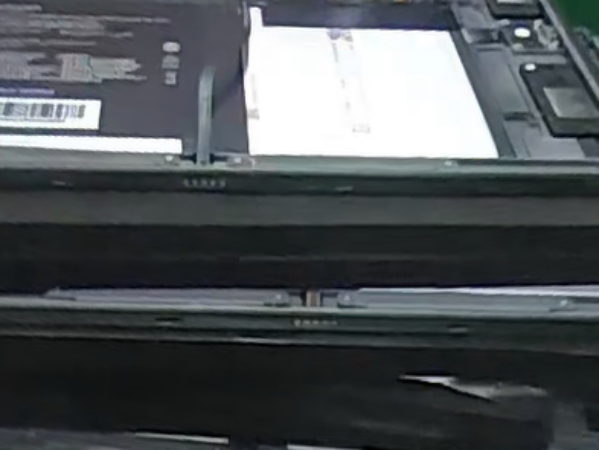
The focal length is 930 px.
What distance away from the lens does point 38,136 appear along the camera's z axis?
0.263m

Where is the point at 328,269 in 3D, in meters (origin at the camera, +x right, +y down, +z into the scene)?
(0.008, 0.012, 0.258)

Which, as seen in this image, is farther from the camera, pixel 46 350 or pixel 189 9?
pixel 189 9

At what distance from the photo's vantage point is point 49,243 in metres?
0.245

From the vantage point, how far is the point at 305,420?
287 millimetres

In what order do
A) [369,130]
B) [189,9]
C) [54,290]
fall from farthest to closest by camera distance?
[189,9] → [369,130] → [54,290]

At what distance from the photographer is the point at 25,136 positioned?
262mm

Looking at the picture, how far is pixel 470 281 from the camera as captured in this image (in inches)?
10.46

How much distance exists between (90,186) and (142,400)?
0.236 ft

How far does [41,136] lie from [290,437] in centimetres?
12.3

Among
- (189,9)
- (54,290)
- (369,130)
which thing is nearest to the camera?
(54,290)

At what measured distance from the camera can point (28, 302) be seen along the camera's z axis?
0.248m

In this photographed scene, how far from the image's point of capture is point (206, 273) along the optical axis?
25.4 cm

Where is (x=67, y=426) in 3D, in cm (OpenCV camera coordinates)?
(-7.6, 6.6, 30.3)

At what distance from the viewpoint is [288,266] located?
256 millimetres

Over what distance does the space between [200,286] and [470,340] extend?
0.248ft

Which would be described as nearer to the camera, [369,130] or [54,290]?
[54,290]

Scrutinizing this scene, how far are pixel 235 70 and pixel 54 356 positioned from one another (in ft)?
0.353

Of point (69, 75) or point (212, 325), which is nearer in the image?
point (212, 325)

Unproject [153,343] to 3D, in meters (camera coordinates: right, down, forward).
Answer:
(-0.040, 0.033, 0.253)

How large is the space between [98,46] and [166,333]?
0.105 m

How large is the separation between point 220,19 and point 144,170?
9.2 cm

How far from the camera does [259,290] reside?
0.256m
